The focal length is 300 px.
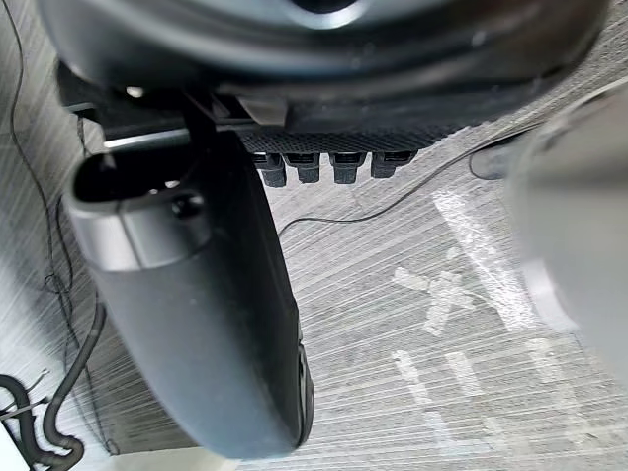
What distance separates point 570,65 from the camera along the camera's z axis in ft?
0.150

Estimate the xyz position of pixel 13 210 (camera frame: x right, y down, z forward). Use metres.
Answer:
(-1.399, -0.117, 1.409)

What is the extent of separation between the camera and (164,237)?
1.81 inches

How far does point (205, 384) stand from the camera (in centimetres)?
6.1

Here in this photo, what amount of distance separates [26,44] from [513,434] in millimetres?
1875

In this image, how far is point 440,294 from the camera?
0.638m

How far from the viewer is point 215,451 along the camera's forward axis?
7.5 centimetres

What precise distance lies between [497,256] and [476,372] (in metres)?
0.266

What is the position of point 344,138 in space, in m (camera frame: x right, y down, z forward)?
(0.008, -0.025, 0.077)

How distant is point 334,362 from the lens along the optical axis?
809 mm

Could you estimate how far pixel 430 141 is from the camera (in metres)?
0.078

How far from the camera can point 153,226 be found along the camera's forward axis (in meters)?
0.045

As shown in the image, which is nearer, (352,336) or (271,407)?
(271,407)

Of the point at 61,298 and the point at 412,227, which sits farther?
the point at 61,298

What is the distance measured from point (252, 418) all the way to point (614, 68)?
639mm

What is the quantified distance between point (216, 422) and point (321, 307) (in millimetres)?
732

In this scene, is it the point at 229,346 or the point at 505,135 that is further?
the point at 505,135

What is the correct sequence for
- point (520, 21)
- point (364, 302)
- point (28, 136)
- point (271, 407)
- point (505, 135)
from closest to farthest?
1. point (520, 21)
2. point (271, 407)
3. point (505, 135)
4. point (364, 302)
5. point (28, 136)

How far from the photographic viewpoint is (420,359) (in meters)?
0.693

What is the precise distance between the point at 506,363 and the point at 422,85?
0.739 m

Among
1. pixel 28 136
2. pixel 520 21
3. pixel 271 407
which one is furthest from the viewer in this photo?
pixel 28 136

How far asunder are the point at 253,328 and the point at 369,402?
2.816ft

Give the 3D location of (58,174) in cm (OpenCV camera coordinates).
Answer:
(-97.4, -23.2, 116.6)
